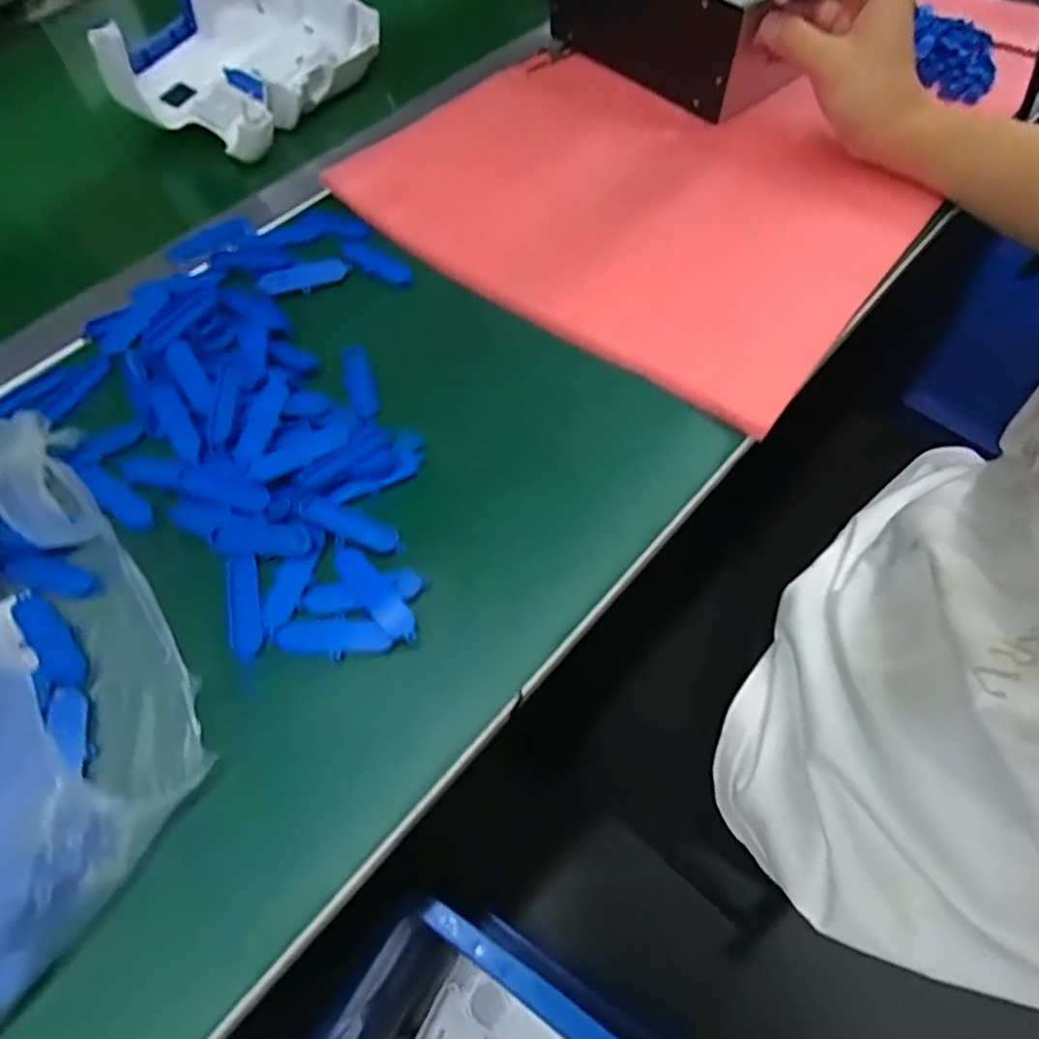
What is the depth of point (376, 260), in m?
0.42
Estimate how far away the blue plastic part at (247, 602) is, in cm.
31.0
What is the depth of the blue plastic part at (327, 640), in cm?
30.0
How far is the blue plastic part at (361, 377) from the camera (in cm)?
37.3
